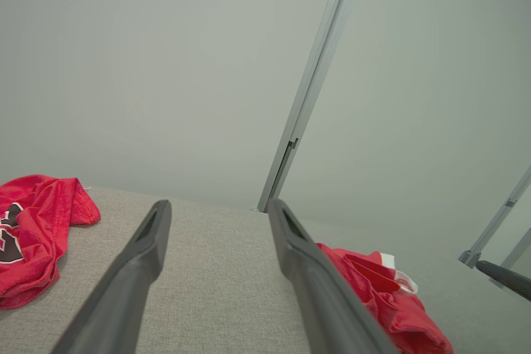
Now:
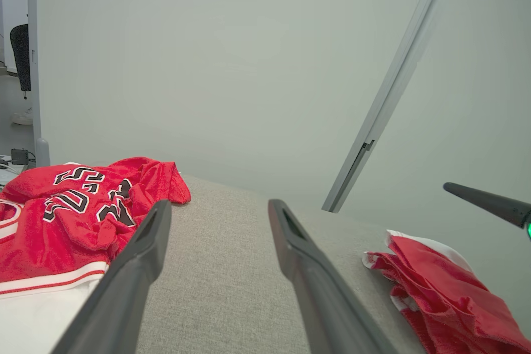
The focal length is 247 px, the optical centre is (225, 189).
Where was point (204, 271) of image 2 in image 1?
hidden
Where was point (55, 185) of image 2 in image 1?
out of view
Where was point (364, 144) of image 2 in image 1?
[289, 142]
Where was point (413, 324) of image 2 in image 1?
hidden
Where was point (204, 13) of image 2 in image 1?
[115, 12]
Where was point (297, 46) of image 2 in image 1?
[217, 48]
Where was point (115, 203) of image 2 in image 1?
out of view
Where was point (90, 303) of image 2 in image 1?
on the gripper
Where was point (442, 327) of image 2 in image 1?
hidden
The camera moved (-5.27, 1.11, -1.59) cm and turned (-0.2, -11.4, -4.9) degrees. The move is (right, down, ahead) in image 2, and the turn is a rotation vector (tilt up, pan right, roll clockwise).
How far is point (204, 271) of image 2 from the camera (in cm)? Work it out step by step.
Match in image 1: hidden, so can't triangulate
Depth by eye ≈ 27.3 cm
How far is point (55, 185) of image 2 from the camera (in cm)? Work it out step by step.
Match in image 1: out of view, so can't triangulate
Depth by eye ≈ 30.6 cm
